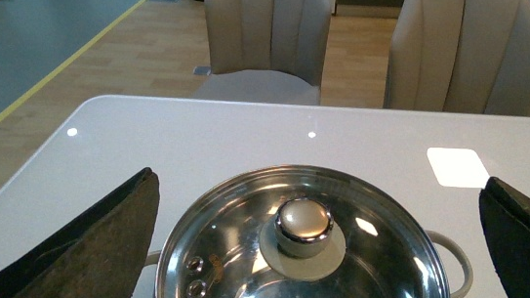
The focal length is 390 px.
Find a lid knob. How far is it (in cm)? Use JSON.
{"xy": [304, 222], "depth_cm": 29.8}
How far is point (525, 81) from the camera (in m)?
1.129
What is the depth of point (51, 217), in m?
0.556
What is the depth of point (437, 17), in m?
1.165
